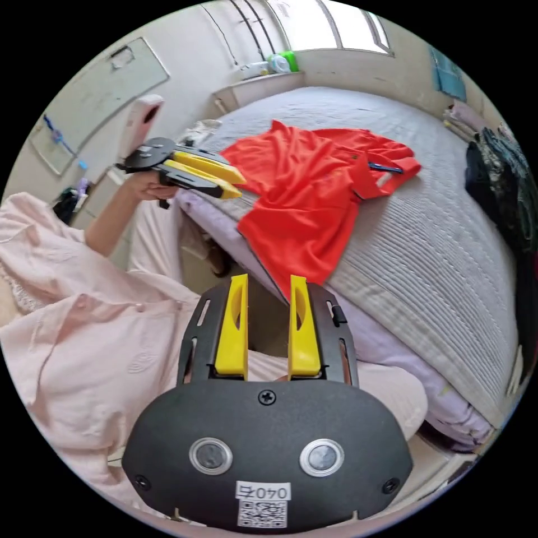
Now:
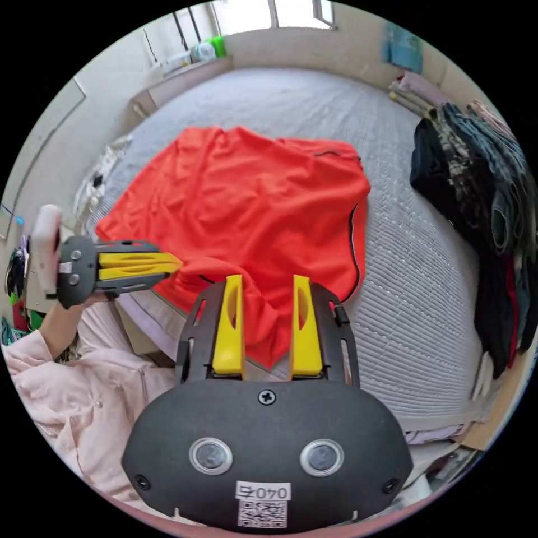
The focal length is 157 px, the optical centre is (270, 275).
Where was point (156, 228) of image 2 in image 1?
[273, 168]
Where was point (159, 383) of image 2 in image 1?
hidden
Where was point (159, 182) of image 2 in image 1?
[270, 144]
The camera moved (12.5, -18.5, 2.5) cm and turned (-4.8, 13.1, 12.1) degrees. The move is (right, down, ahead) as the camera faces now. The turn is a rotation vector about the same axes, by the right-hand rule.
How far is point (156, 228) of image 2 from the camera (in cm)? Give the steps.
Same point in image 1: (273, 168)
Lens distortion: too large to triangulate
Depth ≈ 29.0 cm
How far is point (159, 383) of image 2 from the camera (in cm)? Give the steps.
Same point in image 1: hidden, so can't triangulate
Depth ≈ 31.3 cm
